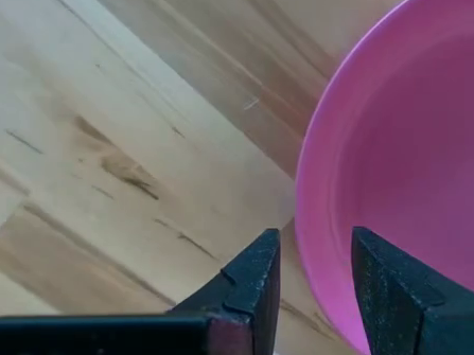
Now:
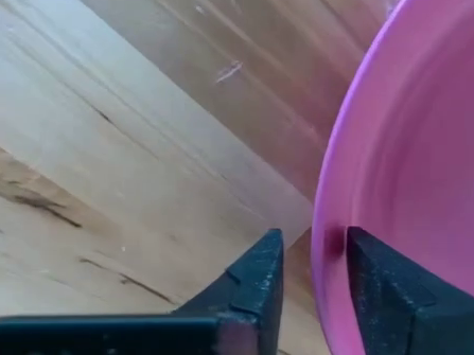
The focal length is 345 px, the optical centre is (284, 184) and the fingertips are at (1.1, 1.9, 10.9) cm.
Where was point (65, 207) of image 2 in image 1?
[150, 185]
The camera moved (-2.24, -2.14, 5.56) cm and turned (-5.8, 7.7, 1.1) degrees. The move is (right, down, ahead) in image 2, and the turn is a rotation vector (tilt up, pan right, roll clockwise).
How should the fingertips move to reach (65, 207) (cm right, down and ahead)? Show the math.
Same point in image 1: (150, 185)
Lens distortion: small
Without the rotation = (150, 185) rotated by (5.8, -7.7, -1.1) degrees = (92, 152)
Shift in y = 152 − 207 = -55 px
Pixels from centre = 152 − 184 = -32 px
Depth = (focal length × move down − pixels from centre × move ahead) ÷ shift = (345 × (-2.14) − (-32) × 5.56) ÷ (-55) = (-738.3 − (-177.92)) ÷ (-55) = -560.38 ÷ (-55) = 10.2 cm
Right of the camera = (x − centre x) × depth ÷ focal length = (65 − 284) × 10.2 ÷ 345 = -6.5 cm
Down from the camera = (y − centre y) × depth ÷ focal length = (207 − 184) × 10.2 ÷ 345 = 0.7 cm
From the fingertips = (right, down, depth) − fingertips = (-6.5, 0.7, 10.2) − (1.1, 1.9, 10.9) = (-7.6, -1.2, -0.7) cm
Between the fingers? no
